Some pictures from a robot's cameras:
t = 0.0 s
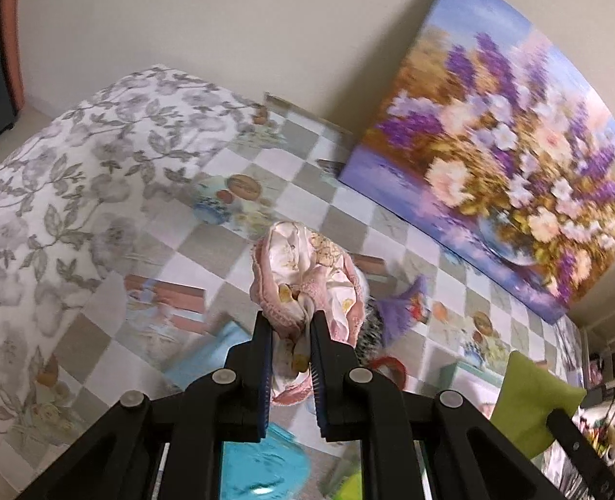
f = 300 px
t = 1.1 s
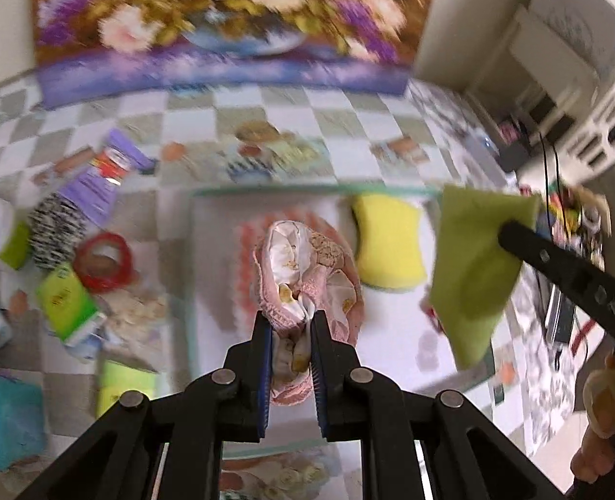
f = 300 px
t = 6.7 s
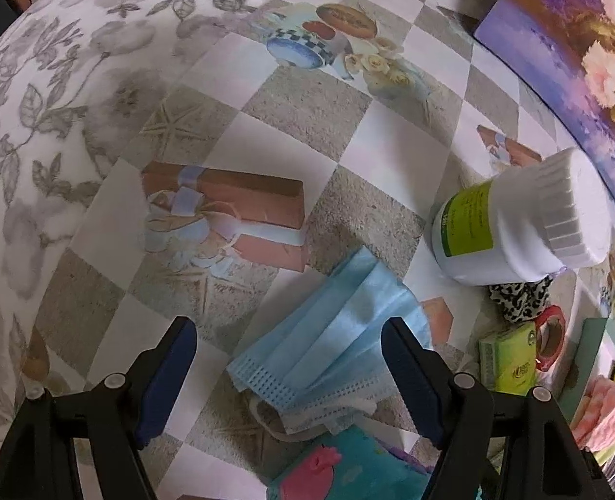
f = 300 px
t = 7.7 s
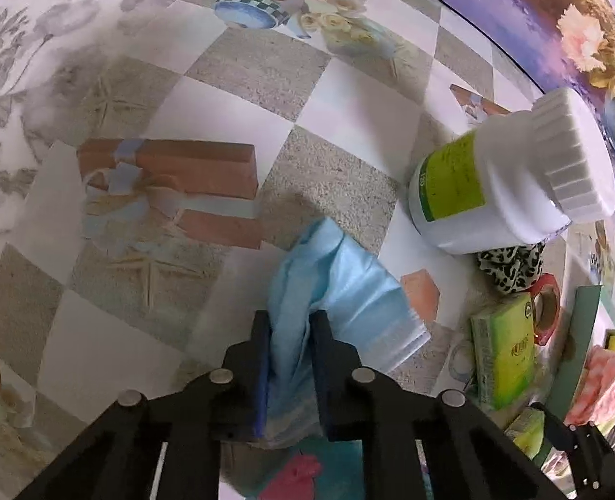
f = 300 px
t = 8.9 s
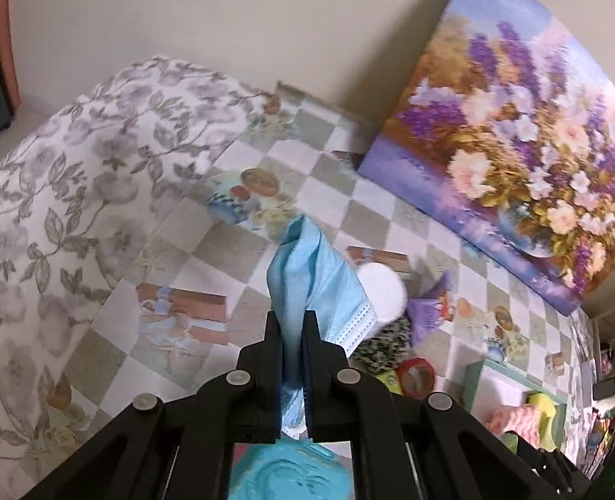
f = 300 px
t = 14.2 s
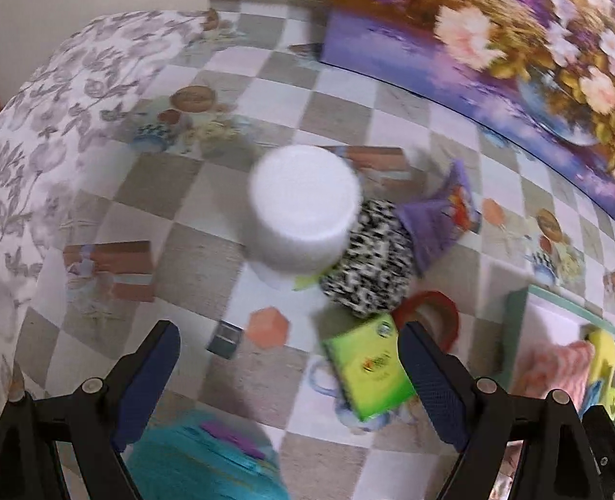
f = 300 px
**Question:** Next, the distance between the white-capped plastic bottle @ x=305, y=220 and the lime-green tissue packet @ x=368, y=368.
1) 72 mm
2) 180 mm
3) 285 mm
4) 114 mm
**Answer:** 4)

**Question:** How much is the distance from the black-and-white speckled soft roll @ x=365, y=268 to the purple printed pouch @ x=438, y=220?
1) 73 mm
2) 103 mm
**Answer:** 1)

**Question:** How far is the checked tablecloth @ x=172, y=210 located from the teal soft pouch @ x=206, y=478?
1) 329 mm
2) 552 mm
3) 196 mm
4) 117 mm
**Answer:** 3)

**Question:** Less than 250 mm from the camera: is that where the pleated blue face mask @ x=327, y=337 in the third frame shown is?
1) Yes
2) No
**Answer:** 1)

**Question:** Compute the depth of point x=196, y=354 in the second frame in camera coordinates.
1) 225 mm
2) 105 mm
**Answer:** 1)

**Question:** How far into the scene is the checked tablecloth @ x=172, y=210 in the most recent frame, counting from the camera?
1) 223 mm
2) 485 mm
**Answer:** 1)

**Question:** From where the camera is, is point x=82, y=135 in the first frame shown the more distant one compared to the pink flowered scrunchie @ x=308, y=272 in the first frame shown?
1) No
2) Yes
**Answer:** 2)

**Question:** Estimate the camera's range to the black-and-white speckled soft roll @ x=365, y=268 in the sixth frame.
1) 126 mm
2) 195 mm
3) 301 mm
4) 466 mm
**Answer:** 2)

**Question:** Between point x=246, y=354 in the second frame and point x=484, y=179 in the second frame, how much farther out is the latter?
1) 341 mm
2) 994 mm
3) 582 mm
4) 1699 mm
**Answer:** 1)

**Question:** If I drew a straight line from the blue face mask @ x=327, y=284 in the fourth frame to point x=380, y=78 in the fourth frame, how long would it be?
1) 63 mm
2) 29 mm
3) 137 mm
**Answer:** 3)

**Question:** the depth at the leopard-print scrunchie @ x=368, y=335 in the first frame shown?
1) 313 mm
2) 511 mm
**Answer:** 1)

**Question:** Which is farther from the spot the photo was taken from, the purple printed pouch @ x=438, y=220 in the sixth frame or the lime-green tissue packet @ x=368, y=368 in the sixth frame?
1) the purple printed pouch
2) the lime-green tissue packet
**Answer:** 1)

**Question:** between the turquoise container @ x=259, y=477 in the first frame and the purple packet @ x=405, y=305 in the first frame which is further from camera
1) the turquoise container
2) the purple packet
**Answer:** 2)

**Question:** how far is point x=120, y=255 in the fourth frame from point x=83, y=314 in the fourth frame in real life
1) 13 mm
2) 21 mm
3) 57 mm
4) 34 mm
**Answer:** 4)

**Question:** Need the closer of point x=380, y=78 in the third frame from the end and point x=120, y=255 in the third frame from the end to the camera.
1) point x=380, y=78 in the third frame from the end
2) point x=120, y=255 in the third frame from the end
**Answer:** 2)

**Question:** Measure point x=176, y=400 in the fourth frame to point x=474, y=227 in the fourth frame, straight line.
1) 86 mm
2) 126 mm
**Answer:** 2)

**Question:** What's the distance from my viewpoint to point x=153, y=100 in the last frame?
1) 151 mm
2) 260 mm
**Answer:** 2)

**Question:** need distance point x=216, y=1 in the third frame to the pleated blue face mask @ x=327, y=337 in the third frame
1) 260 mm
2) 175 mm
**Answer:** 1)

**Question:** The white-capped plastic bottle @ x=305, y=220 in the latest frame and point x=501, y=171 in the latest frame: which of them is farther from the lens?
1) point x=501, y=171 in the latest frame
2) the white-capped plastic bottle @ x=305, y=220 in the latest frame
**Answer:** 1)

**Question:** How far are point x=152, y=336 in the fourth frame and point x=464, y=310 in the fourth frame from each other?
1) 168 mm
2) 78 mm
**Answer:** 1)

